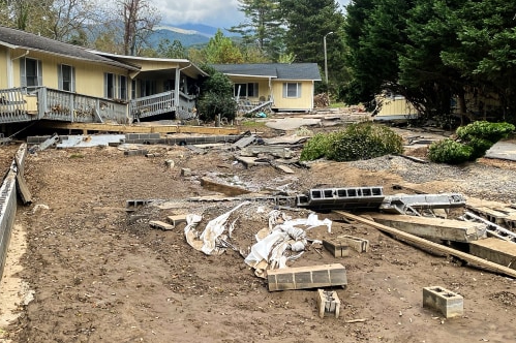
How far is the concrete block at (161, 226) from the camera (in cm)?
600.2
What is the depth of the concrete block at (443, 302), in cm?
378.9
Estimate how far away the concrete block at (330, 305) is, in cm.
385.3
